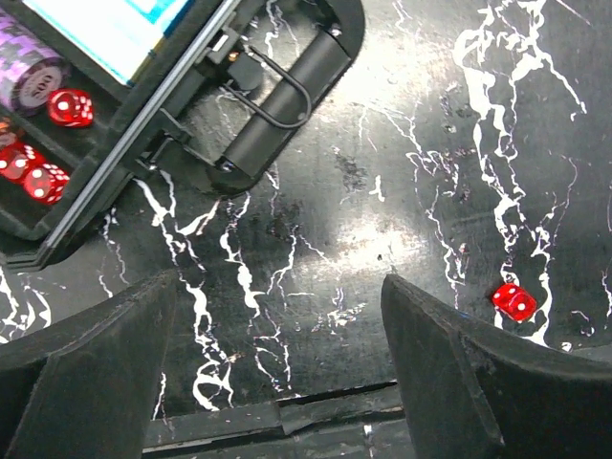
Measure the sideways offset of the red die at (x=69, y=104) from the jaws. Measure in mm.
Answer:
left 114 mm
Robot self-check: advance 200 mm in gripper direction; still short of the red die at (x=69, y=104)?
Answer:
no
